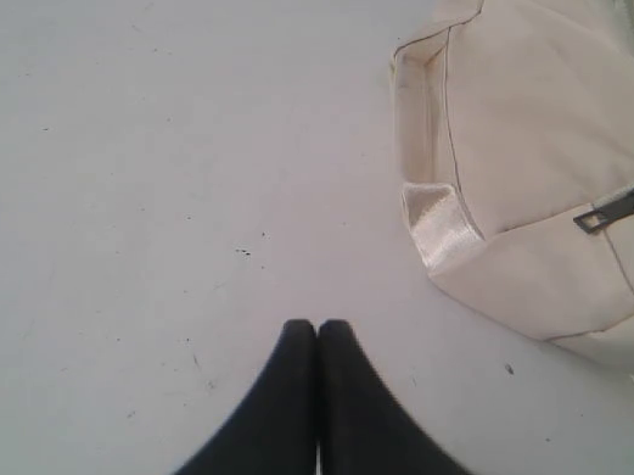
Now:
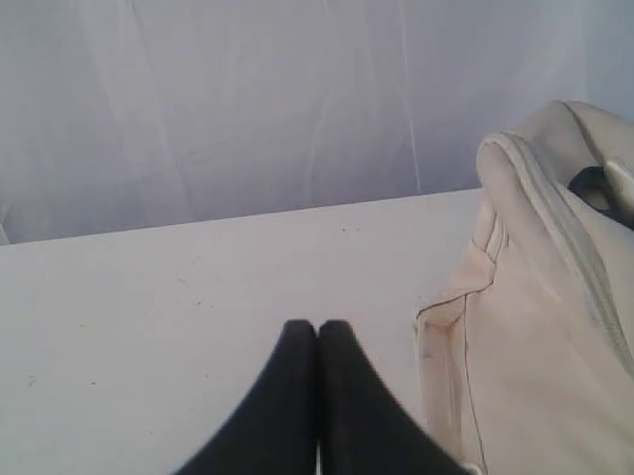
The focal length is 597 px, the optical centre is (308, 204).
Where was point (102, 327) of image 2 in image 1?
[47, 70]
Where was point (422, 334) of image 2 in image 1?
[399, 68]
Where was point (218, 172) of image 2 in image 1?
out of view
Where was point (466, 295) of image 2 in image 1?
[450, 27]
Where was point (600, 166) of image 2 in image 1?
out of view
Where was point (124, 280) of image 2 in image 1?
[67, 25]
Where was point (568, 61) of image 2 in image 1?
out of view
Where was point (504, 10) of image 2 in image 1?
out of view
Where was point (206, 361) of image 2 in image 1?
[164, 103]
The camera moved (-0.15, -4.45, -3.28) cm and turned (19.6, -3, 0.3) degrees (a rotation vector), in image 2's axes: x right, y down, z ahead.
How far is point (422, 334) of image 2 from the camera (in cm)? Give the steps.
Same point in image 1: (399, 68)
Lens distortion: small
Without the rotation = (399, 68) rotated by (-19.6, 3, -0.3) degrees = (429, 274)
Parallax in y = 274 - 334 = -60 px
Pixels from centre = 274 - 204 = 70 px
Depth = (focal length × move down - pixels from centre × move ahead) / parallax = (597 × (-4.45) - 70 × (-3.28)) / (-60) = (-2656.65 - (-229.6)) / (-60) = -2427.05 / (-60) = 40.5 cm
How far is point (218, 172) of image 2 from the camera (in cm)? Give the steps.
Same point in image 1: out of view, so can't triangulate
Depth by eye ≈ 83.7 cm
